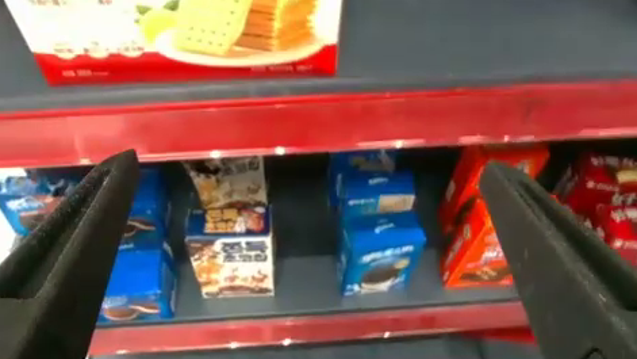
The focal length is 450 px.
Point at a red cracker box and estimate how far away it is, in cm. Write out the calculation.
Pixel: (131, 12)
Opposite edges: (14, 15), (340, 15)
Span in pixels = 340 - 14 = 326 px
Real span ≈ 20.5 cm
Distance from the camera = focal length * real span / span in pixels = 450 * 20.5 / 326 = 28.3 cm
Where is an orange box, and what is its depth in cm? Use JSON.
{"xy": [474, 259], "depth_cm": 59.5}
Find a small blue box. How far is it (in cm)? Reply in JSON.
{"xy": [384, 239], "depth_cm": 56.4}
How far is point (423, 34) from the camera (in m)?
0.35
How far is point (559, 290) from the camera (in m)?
0.09
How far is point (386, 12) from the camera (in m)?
0.37
